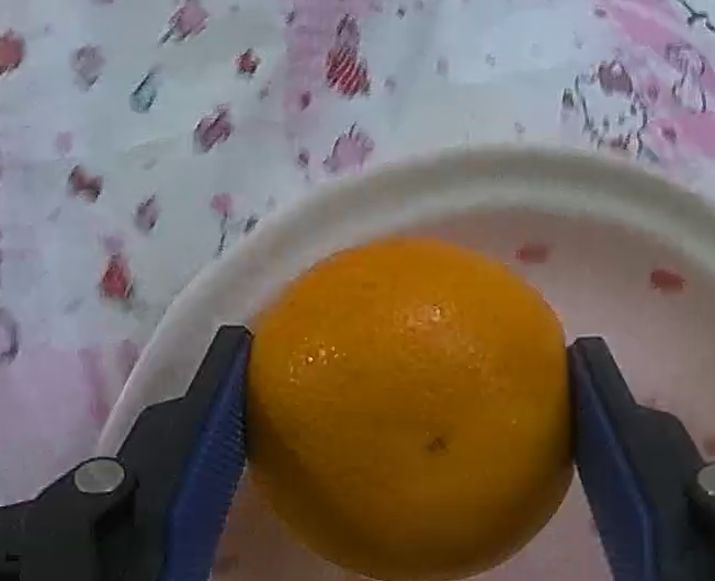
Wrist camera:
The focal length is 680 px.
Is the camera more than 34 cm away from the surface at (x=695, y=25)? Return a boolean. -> false
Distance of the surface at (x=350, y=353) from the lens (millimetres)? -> about 103 mm
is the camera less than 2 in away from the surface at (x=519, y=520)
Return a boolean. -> false
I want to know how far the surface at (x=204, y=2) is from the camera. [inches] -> about 6 in
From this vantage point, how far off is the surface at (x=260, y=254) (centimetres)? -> about 15 cm
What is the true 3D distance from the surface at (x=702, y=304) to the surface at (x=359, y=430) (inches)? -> about 5 in
